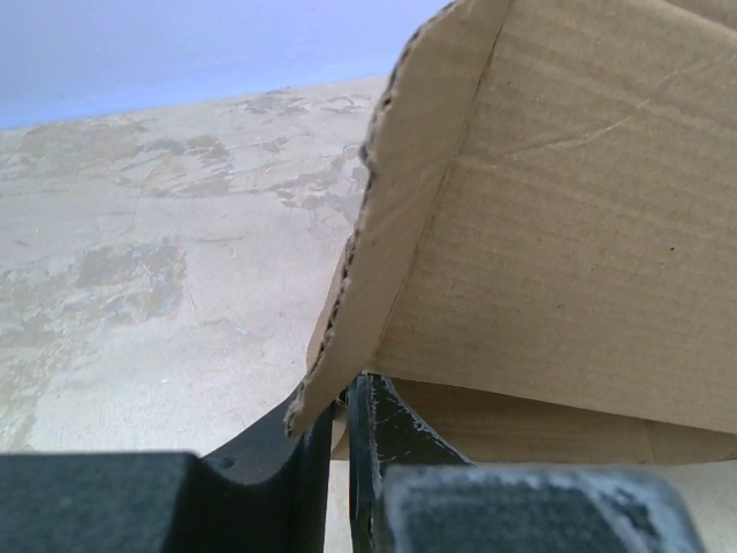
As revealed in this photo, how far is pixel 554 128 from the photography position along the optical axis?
9.1 centimetres

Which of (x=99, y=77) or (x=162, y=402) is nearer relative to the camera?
(x=162, y=402)

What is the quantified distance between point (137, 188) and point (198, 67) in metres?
0.204

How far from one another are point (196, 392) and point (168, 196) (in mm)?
196

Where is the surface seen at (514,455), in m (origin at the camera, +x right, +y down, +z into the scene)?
(0.053, 0.065, 0.177)

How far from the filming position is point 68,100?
523 millimetres

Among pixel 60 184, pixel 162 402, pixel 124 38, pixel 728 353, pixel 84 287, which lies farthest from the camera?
pixel 124 38

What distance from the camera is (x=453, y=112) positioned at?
85 mm

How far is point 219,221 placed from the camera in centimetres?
38.6

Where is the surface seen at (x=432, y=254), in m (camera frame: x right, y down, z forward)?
(0.013, -0.005, 0.102)

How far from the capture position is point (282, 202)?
0.405m

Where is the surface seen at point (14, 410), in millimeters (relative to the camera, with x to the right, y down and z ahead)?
(-194, 74, 272)

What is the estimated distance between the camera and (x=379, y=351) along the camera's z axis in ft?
0.380

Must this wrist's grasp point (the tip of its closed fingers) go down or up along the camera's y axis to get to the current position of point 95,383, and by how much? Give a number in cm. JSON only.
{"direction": "down", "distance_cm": 3.6}

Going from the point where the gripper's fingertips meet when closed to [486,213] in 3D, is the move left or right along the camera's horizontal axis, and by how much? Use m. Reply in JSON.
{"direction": "right", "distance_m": 0.029}

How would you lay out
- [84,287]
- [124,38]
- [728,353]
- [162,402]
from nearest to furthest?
[728,353] < [162,402] < [84,287] < [124,38]

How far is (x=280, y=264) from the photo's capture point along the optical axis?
35.5 cm

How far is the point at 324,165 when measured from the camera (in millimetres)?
443

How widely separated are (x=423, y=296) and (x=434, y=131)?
0.121ft

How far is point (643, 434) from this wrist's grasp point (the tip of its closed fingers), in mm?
124

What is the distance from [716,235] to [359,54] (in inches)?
22.09

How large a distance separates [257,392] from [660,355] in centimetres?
21.4

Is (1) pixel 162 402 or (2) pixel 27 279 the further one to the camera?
(2) pixel 27 279

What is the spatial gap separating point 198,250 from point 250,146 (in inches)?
5.65

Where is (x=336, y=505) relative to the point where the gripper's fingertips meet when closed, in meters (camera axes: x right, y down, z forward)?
(-0.010, 0.085, 0.090)

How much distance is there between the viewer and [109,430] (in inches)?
10.39

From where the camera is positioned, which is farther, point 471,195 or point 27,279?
point 27,279
